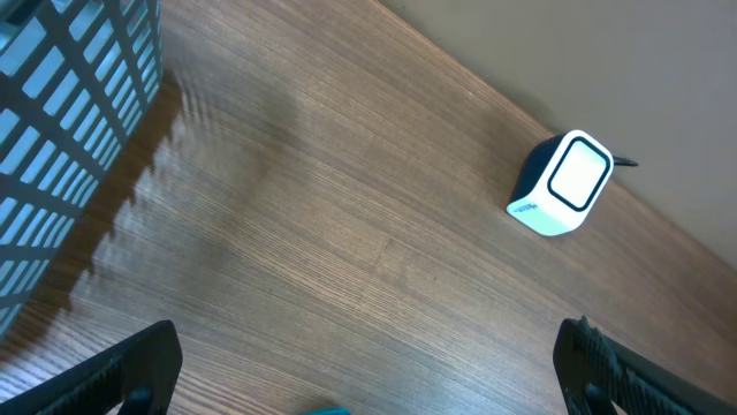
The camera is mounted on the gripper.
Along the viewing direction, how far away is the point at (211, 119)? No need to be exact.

It's 41 cm away.

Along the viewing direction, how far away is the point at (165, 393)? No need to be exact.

It's 9 cm away.

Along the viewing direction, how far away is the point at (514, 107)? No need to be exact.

It's 57 cm away.

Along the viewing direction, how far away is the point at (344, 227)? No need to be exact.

It's 44 cm away.

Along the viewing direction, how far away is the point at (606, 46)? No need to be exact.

It's 44 cm away.

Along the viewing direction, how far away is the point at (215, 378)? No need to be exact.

It's 37 cm away.

